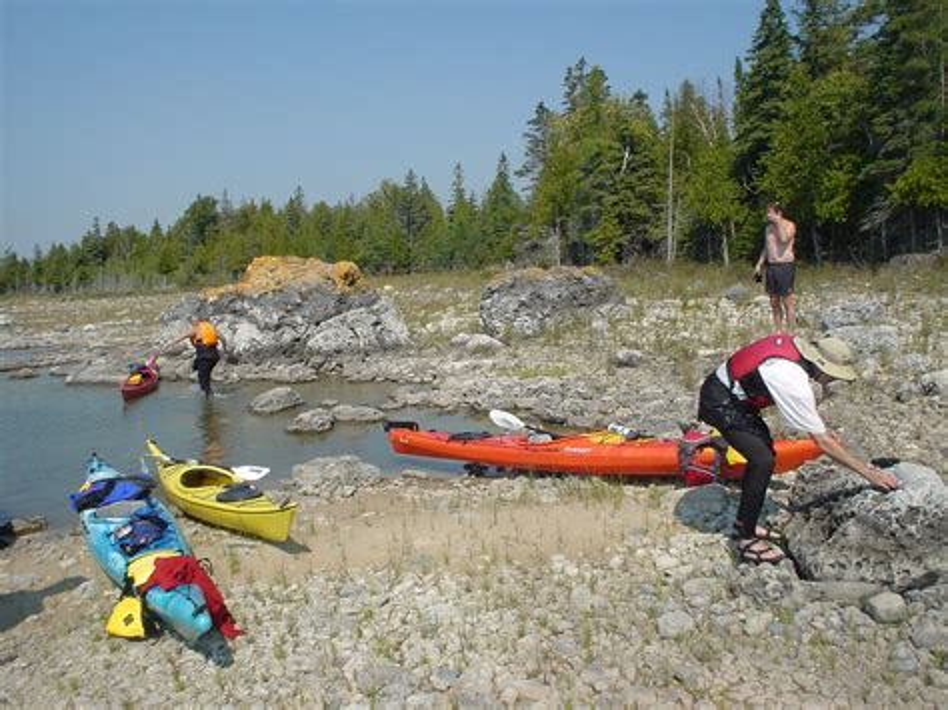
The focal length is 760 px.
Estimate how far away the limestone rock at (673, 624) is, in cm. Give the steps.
Edge pixels: (656, 624), (695, 624)
True size ~ 28.9 cm
Size in the image = 695 - 656 = 39 px
Distance = focal length * true size / size in the image = 760 * 28.9 / 39 = 563.2 cm
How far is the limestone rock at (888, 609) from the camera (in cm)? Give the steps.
Edge pixels: (863, 607), (907, 607)
True size ~ 31.1 cm
Size in the image = 907 - 863 = 44 px
Distance = focal length * true size / size in the image = 760 * 31.1 / 44 = 537.2 cm
